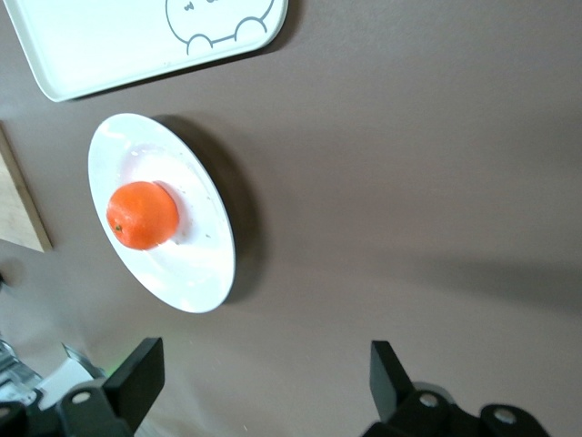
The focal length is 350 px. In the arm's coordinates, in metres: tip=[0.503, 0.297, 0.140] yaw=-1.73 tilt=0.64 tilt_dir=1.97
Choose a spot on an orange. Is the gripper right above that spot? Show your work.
Orange: pixel (142, 211)
Going straight down, the gripper lands at: (371, 234)
Offset right in the picture ≈ -0.214 m
Offset up in the picture ≈ -0.013 m, after correcting for the viewing angle (in raw pixels, the point is above the landing spot)
Picture right, in the arm's axes = (cos(yaw), sin(yaw)) = (cos(-1.73), sin(-1.73)) = (-0.159, -0.987)
Picture up, in the arm's axes = (-sin(yaw), cos(yaw)) = (0.987, -0.159)
Move = offset right · picture right + offset up · picture up = -0.214 · (-0.159, -0.987) + (-0.013) · (0.987, -0.159) = (0.021, 0.213) m
New position = tip + move = (0.503, 0.297) + (0.021, 0.213) = (0.524, 0.510) m
Distance to move = √(0.021² + 0.213²) = 0.214 m
Lined up (within 0.02 m)? 0.214 ≥ 0.02, so no
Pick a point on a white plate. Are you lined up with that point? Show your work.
White plate: pixel (188, 270)
Going straight down, the gripper lands at: (371, 234)
Offset right in the picture ≈ -0.203 m
Offset up in the picture ≈ -0.097 m
Picture right, in the arm's axes = (cos(yaw), sin(yaw)) = (cos(-1.73), sin(-1.73)) = (-0.159, -0.987)
Picture up, in the arm's axes = (-sin(yaw), cos(yaw)) = (0.987, -0.159)
Move = offset right · picture right + offset up · picture up = -0.203 · (-0.159, -0.987) + (-0.097) · (0.987, -0.159) = (-0.063, 0.216) m
New position = tip + move = (0.503, 0.297) + (-0.063, 0.216) = (0.440, 0.513) m
Distance to move = √((-0.063)² + 0.216²) = 0.225 m
Lined up (within 0.02 m)? 0.225 ≥ 0.02, so no
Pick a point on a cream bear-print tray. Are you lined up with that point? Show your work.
Cream bear-print tray: pixel (85, 47)
Going straight down, the gripper lands at: (371, 234)
Offset right in the picture ≈ -0.325 m
Offset up in the picture ≈ 0.132 m
Picture right, in the arm's axes = (cos(yaw), sin(yaw)) = (cos(-1.73), sin(-1.73)) = (-0.159, -0.987)
Picture up, in the arm's axes = (-sin(yaw), cos(yaw)) = (0.987, -0.159)
Move = offset right · picture right + offset up · picture up = -0.325 · (-0.159, -0.987) + 0.132 · (0.987, -0.159) = (0.182, 0.300) m
New position = tip + move = (0.503, 0.297) + (0.182, 0.300) = (0.685, 0.597) m
Distance to move = √(0.182² + 0.300²) = 0.351 m
Lined up (within 0.02 m)? 0.351 ≥ 0.02, so no
